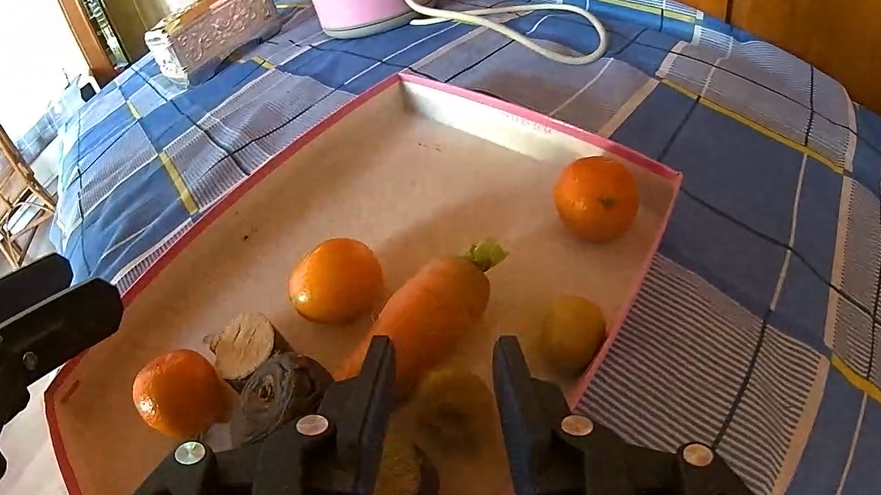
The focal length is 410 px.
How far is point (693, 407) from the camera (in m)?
0.132
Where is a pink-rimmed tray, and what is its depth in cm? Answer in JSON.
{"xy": [420, 168], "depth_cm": 23.6}
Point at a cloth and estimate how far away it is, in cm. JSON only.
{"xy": [769, 279], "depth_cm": 16.2}
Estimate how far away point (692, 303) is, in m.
0.161
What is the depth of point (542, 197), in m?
0.208
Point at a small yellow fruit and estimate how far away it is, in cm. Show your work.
Pixel: (572, 330)
Edges: (564, 368), (582, 297)
Span in pixels = sqrt((582 - 564)**2 + (368 - 297)**2) = 73 px
True span ~ 2.7 cm
Depth = focal length * true span / span in pixels = 410 * 2.7 / 73 = 15.2 cm
